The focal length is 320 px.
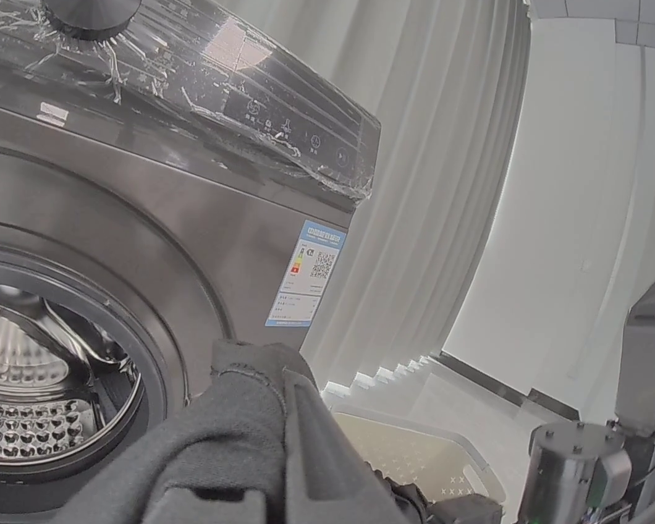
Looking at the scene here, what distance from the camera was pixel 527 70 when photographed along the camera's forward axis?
7.014 ft

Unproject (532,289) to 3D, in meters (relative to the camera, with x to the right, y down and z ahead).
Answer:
(1.455, 0.230, 2.153)

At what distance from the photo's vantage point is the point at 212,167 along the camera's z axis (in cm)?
20.9

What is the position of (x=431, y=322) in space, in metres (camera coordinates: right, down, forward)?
(0.648, 0.382, 2.022)

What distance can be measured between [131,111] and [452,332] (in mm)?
2634

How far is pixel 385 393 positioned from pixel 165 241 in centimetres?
163.6

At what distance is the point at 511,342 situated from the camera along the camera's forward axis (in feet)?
7.253

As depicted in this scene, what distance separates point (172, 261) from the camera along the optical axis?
22.3 cm

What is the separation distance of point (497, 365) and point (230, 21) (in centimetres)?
261.5

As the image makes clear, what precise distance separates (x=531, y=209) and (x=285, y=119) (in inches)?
97.24

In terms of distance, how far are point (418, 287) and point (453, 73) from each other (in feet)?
3.397

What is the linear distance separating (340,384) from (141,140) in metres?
1.479

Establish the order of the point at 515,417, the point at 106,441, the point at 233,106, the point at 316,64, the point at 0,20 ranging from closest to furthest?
1. the point at 0,20
2. the point at 233,106
3. the point at 106,441
4. the point at 316,64
5. the point at 515,417

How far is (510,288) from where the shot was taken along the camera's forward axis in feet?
7.342

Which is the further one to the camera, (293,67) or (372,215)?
(372,215)

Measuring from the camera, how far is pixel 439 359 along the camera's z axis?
2491 millimetres

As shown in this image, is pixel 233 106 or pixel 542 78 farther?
pixel 542 78

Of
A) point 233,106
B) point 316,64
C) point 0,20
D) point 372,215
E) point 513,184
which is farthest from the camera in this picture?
point 513,184

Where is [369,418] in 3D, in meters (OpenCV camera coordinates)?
(0.104, 0.359, 0.721)

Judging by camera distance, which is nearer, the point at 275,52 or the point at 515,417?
the point at 275,52

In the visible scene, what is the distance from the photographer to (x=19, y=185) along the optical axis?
0.437ft

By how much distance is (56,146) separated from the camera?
135 mm

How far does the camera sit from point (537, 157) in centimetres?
213.4
